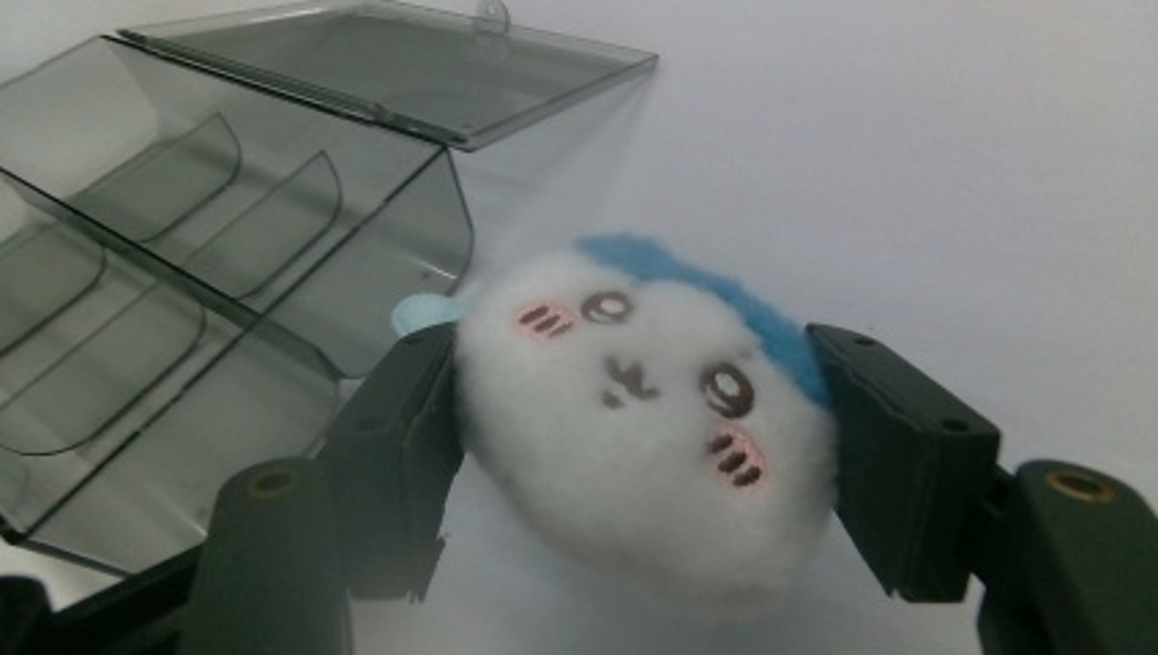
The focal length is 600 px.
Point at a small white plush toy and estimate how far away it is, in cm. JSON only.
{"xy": [643, 410], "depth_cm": 7.6}
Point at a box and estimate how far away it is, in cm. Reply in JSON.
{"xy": [206, 260], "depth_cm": 20.4}
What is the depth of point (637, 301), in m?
0.08
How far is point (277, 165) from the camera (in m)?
0.23
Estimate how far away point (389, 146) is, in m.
0.17
